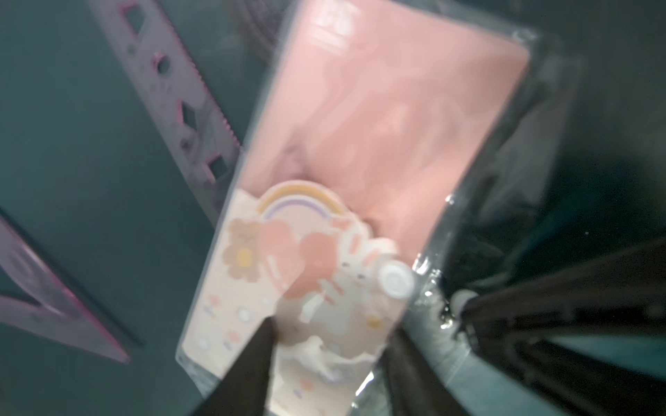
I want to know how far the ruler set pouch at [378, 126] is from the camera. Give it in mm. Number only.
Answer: 78
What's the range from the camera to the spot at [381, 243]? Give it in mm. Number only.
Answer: 77
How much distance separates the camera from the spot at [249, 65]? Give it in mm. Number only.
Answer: 98
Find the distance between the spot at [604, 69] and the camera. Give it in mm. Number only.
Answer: 79
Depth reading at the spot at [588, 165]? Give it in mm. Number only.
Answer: 81
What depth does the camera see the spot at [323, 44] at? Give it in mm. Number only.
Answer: 85
